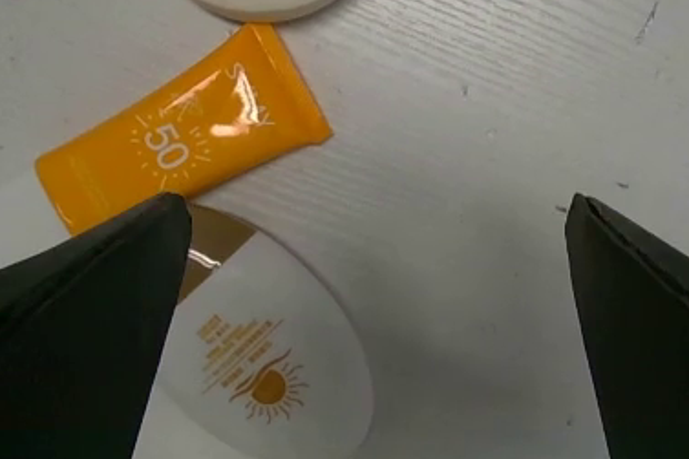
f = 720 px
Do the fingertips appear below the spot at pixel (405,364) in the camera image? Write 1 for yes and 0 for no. 0
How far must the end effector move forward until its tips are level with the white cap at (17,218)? 0.042 m
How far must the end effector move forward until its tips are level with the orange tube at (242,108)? 0.070 m
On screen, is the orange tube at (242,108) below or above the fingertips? above
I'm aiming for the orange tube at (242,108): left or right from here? left
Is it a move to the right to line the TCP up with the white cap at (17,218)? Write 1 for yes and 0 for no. 0
